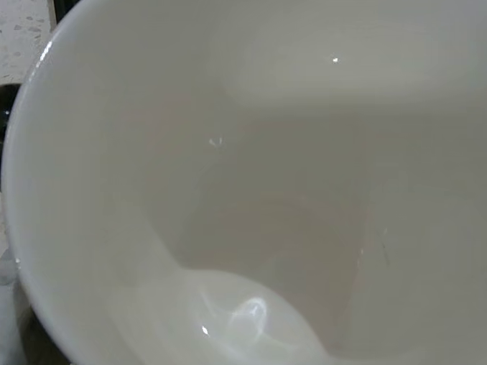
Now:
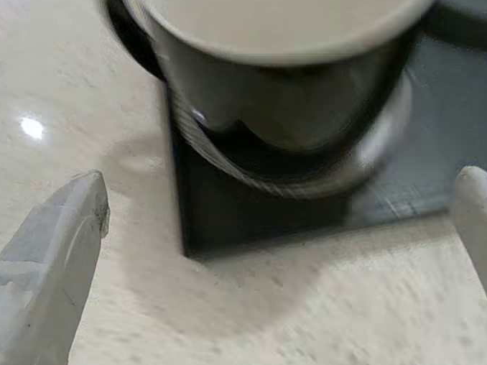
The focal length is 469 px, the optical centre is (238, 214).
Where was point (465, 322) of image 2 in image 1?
out of view
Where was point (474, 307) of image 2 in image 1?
out of view
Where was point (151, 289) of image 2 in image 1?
out of view
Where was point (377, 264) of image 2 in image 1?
out of view
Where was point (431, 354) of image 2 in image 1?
out of view
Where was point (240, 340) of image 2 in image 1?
out of view
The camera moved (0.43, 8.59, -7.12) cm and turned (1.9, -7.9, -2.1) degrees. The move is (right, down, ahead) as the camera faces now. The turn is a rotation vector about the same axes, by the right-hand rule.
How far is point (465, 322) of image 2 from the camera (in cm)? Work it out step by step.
In image 1: out of view, so can't triangulate
Depth ≈ 18.6 cm
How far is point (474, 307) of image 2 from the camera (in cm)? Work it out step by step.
In image 1: out of view, so can't triangulate
Depth ≈ 18.8 cm
